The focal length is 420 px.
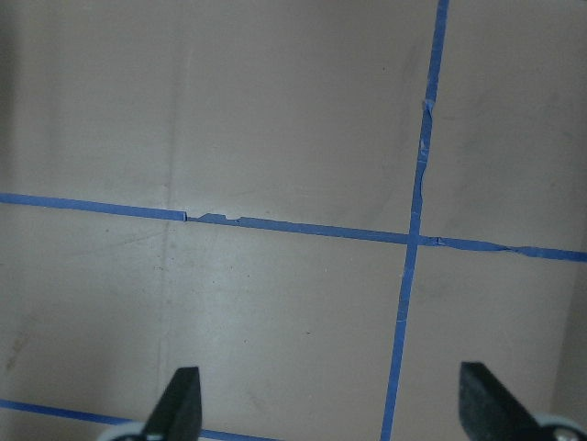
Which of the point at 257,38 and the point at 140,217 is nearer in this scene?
the point at 257,38

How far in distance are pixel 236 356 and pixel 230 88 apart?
0.917 ft

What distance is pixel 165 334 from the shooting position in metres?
0.46

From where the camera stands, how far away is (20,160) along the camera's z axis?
44.8cm

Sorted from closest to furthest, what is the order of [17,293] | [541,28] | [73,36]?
[541,28]
[73,36]
[17,293]

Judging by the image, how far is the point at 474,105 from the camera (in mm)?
404

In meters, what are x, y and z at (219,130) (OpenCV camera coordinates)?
(-0.080, -0.087, 0.426)

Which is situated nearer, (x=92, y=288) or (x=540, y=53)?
(x=540, y=53)

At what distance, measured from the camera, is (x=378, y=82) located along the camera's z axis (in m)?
0.41

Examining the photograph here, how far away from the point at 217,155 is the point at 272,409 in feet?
0.91

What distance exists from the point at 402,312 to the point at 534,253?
142 mm

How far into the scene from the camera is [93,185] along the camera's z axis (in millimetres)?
444

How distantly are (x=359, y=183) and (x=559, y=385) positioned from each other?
11.50 inches

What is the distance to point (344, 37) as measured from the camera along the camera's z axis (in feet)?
1.33

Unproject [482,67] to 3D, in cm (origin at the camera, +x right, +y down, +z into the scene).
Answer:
(17.3, -14.1, 39.9)

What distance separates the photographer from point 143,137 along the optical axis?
0.43 metres

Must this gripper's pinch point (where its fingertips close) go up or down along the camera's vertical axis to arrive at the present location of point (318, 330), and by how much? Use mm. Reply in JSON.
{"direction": "down", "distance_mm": 58}

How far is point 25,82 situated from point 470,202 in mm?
470

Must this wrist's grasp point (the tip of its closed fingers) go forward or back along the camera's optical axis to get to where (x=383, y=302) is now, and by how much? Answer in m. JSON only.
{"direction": "forward", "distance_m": 0.276}

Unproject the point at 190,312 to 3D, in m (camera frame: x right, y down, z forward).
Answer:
(-0.116, 0.102, 0.453)

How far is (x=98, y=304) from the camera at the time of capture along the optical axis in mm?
461

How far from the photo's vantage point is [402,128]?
0.41 meters

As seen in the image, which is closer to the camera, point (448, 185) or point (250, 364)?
point (448, 185)

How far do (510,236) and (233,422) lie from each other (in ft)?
1.15

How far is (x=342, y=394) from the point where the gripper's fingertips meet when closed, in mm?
321

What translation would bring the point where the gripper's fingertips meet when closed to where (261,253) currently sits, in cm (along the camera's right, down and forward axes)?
(-4.9, -2.3, 27.9)

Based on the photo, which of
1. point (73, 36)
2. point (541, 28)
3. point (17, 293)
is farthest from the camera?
point (17, 293)
